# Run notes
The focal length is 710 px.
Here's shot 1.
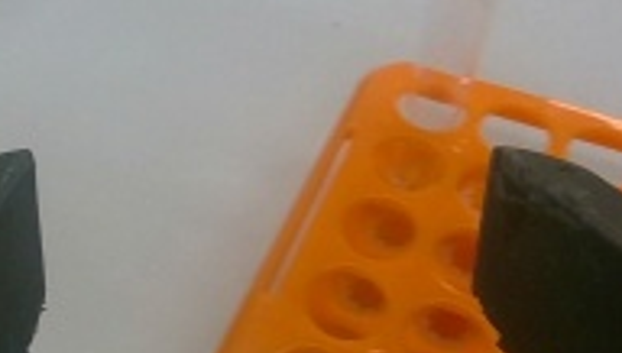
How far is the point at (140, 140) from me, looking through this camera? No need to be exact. The depth of the point at (140, 140) is 0.25 m.
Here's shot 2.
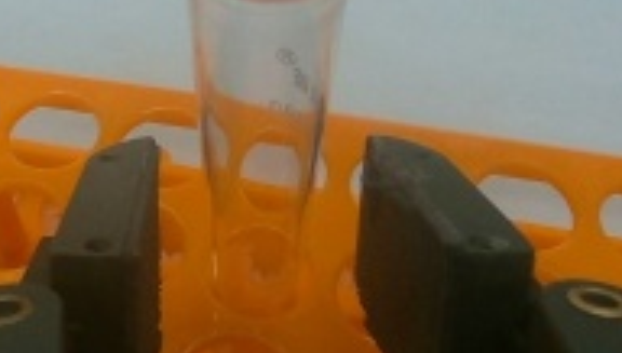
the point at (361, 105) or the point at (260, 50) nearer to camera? Of the point at (361, 105) and the point at (260, 50), the one in front from the camera's view is the point at (260, 50).
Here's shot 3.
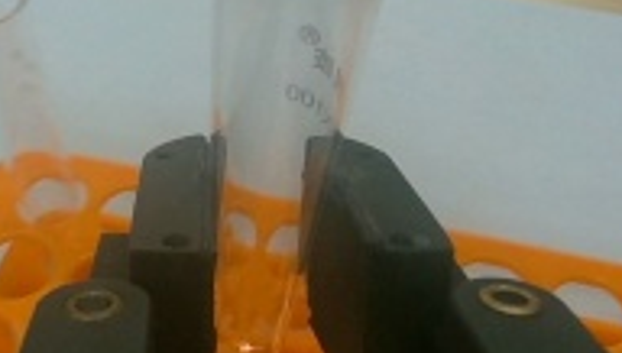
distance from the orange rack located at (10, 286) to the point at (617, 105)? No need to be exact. Measured point to point, the orange rack located at (10, 286) and the point at (617, 105) are 0.24 m apart.
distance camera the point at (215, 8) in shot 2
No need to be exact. From where the picture was taken, the point at (215, 8) in shot 2 is about 0.07 m away.
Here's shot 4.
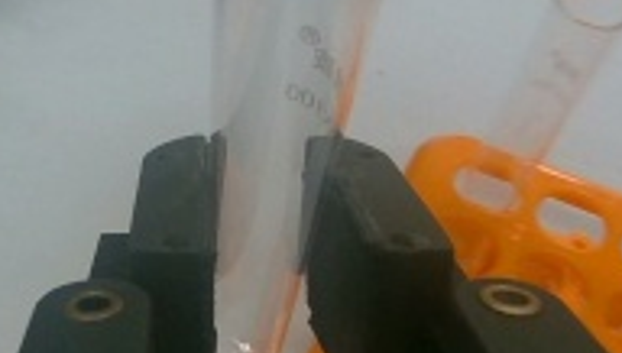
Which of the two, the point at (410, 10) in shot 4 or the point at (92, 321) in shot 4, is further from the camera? Between the point at (92, 321) in shot 4 and the point at (410, 10) in shot 4, the one that lies farther from the camera is the point at (410, 10) in shot 4.
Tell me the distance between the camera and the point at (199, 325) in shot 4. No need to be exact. The image puts the point at (199, 325) in shot 4 at a depth of 0.08 m.
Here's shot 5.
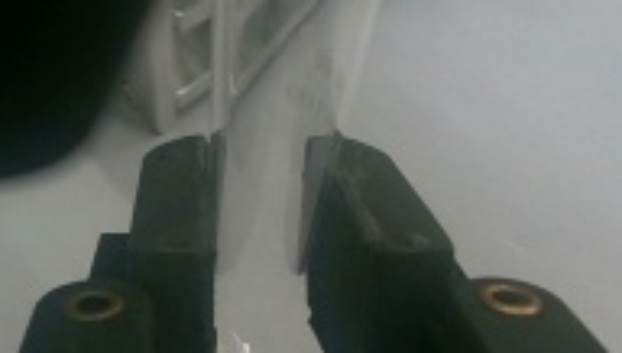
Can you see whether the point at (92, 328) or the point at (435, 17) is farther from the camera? Ranking the point at (92, 328) and the point at (435, 17) by depth, the farther comes out as the point at (435, 17).
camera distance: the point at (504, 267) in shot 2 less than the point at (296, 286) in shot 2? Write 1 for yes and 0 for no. 1
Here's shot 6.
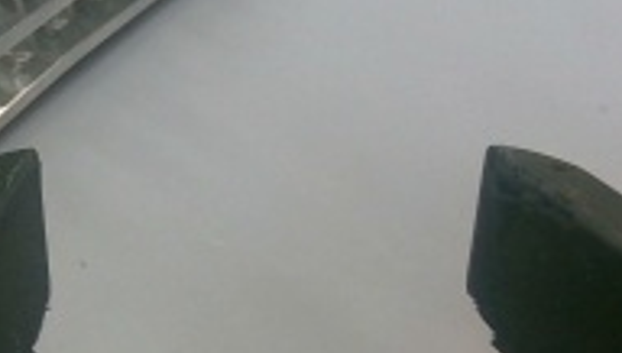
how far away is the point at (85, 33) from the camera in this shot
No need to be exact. The scene depth at the point at (85, 33) is 0.27 m.
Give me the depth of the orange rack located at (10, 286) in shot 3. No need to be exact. Measured from the camera, the orange rack located at (10, 286) in shot 3 is 0.16 m away.
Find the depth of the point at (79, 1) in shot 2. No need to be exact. The point at (79, 1) in shot 2 is at a depth of 0.23 m.
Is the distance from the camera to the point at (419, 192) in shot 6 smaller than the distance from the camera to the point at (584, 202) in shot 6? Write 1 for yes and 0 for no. 0
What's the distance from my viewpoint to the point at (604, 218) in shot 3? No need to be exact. From the look of it, the point at (604, 218) in shot 3 is 0.26 m from the camera.
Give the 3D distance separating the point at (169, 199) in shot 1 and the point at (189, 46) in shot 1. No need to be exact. The segment joining the point at (169, 199) in shot 1 and the point at (189, 46) in shot 1 has a length of 0.08 m.
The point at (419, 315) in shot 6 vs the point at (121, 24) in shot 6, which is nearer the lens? Depth-wise, of the point at (419, 315) in shot 6 and the point at (121, 24) in shot 6, the nearer is the point at (419, 315) in shot 6.
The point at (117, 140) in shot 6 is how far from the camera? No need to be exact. The point at (117, 140) in shot 6 appears at a camera distance of 0.26 m.
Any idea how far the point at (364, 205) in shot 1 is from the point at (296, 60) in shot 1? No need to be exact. In the real scene, the point at (364, 205) in shot 1 and the point at (296, 60) in shot 1 are separated by 0.12 m, point to point.
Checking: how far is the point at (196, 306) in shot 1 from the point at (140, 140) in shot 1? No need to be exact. Measured point to point, the point at (196, 306) in shot 1 and the point at (140, 140) in shot 1 are 0.07 m apart.
